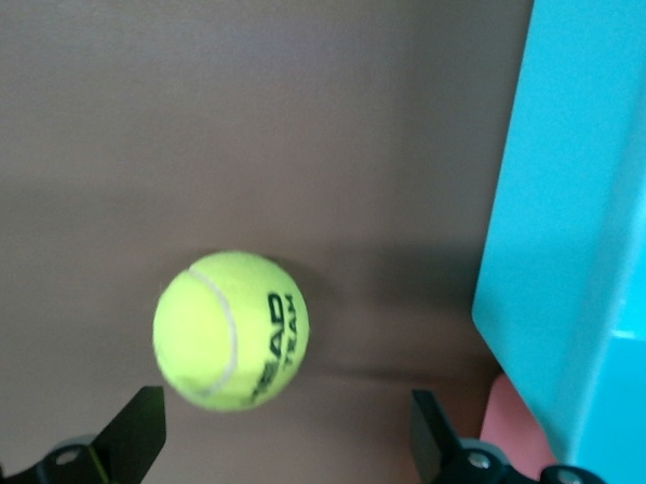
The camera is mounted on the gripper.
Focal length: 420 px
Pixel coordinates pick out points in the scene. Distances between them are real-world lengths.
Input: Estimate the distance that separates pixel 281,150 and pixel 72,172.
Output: Approximately 99 millimeters
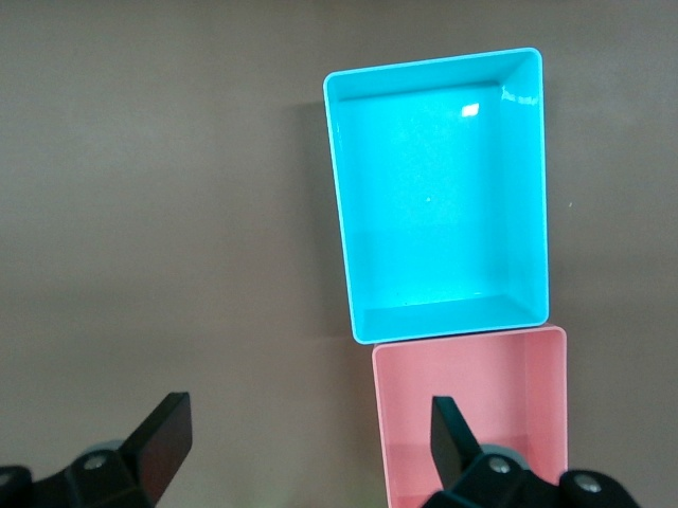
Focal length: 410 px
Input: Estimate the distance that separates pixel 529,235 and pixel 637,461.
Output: Approximately 426 millimeters
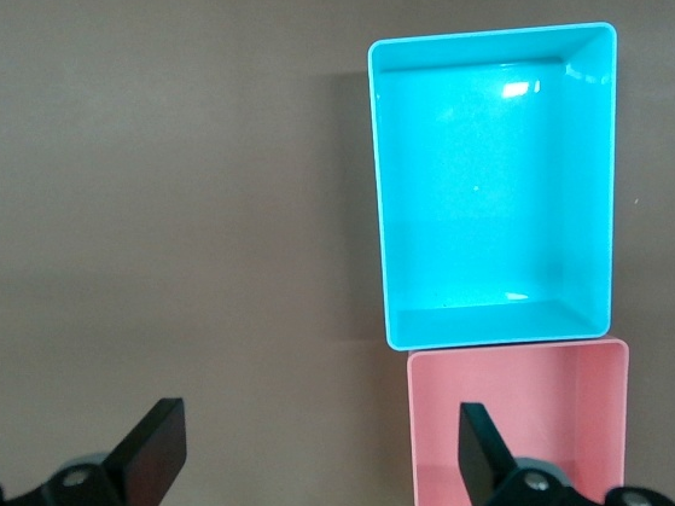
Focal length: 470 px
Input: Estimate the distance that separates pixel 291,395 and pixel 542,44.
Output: Approximately 519 millimeters
